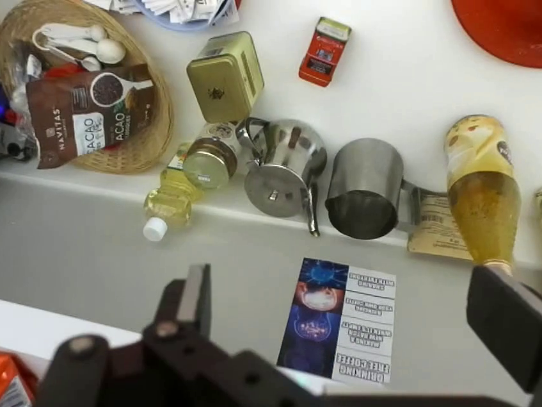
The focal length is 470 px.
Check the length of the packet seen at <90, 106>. About 178 mm.
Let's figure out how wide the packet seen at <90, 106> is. About 116 mm.
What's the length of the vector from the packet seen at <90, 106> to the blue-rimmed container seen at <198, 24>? About 203 mm.
